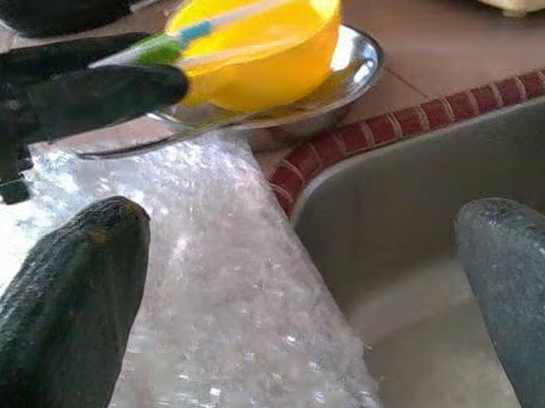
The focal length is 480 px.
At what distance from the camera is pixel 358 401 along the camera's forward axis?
134 mm

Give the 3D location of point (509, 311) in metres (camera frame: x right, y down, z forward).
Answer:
(0.040, 0.018, 0.079)

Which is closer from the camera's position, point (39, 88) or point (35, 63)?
point (39, 88)

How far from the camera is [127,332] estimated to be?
3.39 inches

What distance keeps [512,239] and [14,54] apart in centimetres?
23.7

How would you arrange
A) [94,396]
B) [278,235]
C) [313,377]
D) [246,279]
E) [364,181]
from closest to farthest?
[94,396] → [313,377] → [246,279] → [278,235] → [364,181]

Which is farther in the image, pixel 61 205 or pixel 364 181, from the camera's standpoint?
pixel 364 181

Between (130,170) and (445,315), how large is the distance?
0.868ft

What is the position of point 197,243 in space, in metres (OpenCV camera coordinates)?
(-0.031, 0.016, 0.197)

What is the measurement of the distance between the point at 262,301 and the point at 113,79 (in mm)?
109

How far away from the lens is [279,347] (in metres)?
0.15

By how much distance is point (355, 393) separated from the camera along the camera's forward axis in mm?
136

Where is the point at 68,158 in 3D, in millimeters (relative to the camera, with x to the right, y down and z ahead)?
(-111, -25, 260)

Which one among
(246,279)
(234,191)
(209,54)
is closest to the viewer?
(246,279)

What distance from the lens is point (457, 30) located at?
38.6 centimetres

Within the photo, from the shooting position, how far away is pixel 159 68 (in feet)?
0.68

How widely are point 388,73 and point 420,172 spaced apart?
0.271ft

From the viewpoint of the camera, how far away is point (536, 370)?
0.07 meters

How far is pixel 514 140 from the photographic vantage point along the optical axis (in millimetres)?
329

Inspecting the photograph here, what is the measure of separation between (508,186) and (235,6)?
241mm

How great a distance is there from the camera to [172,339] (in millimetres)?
160

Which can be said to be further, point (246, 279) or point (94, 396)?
point (246, 279)

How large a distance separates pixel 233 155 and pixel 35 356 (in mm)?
196
